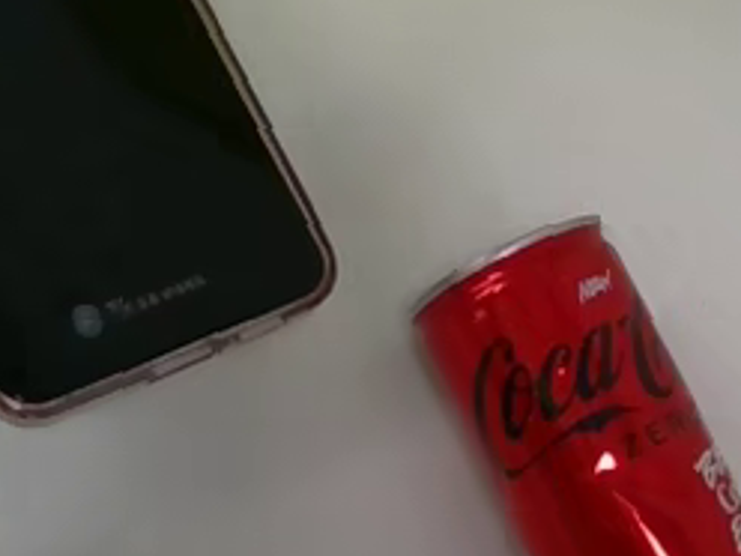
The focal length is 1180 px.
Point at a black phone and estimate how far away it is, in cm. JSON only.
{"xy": [70, 150], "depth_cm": 24.8}
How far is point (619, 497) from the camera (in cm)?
25.7
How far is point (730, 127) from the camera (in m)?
0.371
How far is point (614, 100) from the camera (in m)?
0.357
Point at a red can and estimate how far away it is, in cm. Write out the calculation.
Location: (584, 422)
Endpoints: (510, 511), (700, 416)
Apparent size = sqrt((700 - 510)^2 + (511 - 416)^2) = 212 px
True size ≈ 4.9 cm
Distance = focal length * true size / apparent size = 1180 * 4.9 / 212 = 27.3 cm
